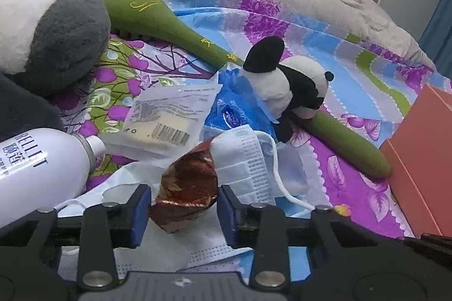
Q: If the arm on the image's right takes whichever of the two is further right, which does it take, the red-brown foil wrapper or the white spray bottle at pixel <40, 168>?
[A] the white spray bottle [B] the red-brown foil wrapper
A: B
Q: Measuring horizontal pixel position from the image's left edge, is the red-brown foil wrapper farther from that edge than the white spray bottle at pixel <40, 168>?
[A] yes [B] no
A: A
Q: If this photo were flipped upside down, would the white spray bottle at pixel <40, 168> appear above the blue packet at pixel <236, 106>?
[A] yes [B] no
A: A
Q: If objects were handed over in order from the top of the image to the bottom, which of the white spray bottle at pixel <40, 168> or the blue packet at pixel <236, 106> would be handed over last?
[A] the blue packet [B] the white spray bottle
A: B
